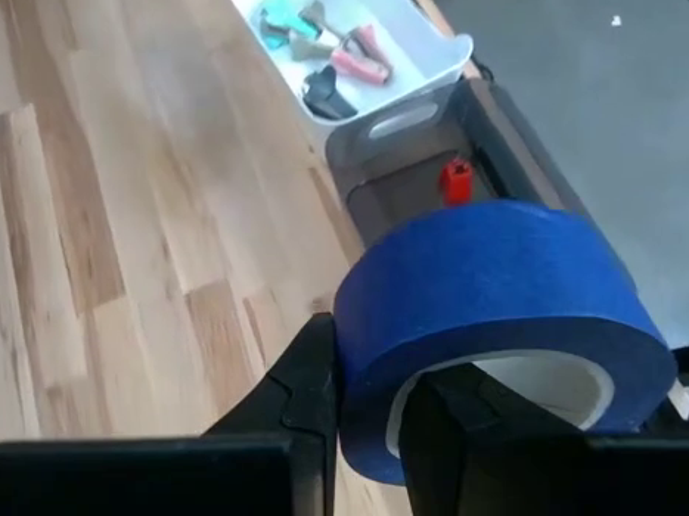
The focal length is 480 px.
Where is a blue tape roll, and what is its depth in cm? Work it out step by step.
Pixel: (497, 279)
Edge pixels: (342, 365), (636, 297)
Apparent span = √((636 − 342)² + (365 − 297)²) = 302 px
True span ≈ 5.0 cm
Depth = focal length × true span ÷ apparent span = 480 × 5.0 ÷ 302 = 7.9 cm
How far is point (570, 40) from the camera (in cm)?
148.8
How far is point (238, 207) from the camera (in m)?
0.411
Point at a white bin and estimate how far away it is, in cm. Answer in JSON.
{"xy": [428, 56], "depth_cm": 41.5}
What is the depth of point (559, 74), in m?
1.444
